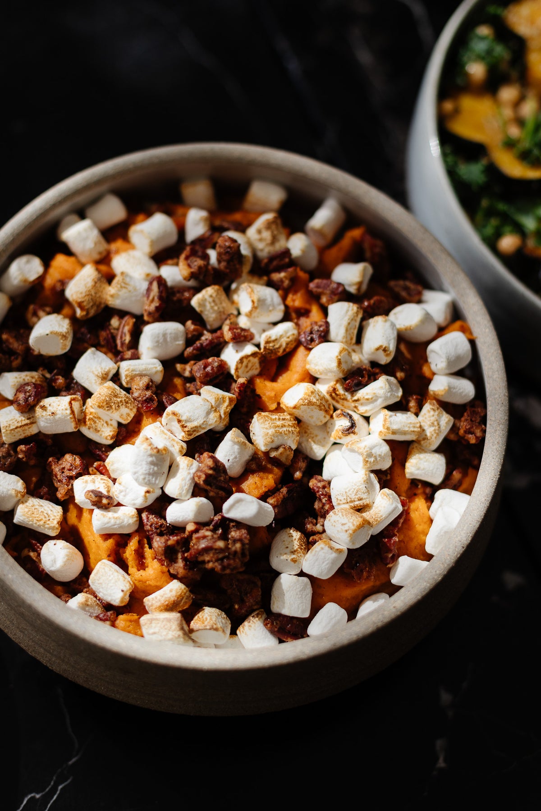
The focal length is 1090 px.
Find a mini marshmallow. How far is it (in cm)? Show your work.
Position in the image: (190, 417)
Edge pixels: (161, 422), (219, 412)
Apparent span = sqrt((219 - 161)^2 + (422 - 412)^2) = 59 px
Actual span: about 1.6 cm
Distance = focal length * actual span / apparent span = 1090 * 1.6 / 59 = 29.6 cm
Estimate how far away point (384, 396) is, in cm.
30.8
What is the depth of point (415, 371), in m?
0.33
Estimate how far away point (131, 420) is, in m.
0.31
